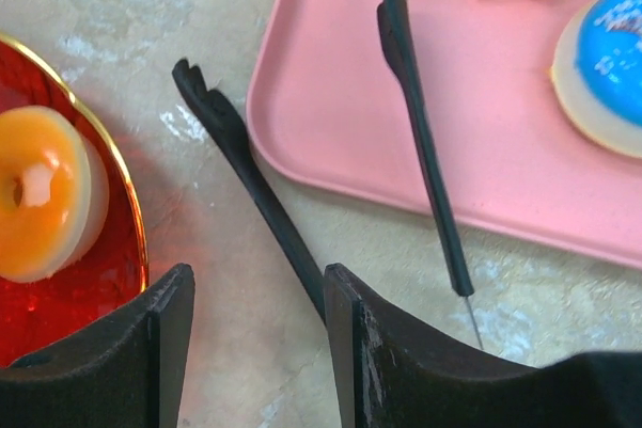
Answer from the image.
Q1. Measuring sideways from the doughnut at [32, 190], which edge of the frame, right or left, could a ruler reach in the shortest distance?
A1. Left.

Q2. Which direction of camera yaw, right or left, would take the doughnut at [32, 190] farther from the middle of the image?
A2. Right.

